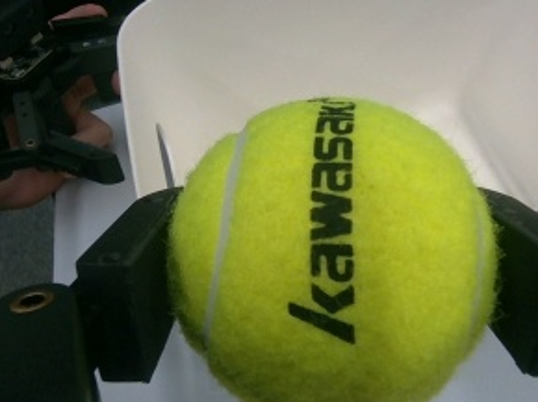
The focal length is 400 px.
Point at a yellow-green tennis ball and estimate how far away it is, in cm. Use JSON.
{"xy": [333, 239], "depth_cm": 6.6}
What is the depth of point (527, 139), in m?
0.293
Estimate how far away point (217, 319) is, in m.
0.070
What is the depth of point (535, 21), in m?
0.269
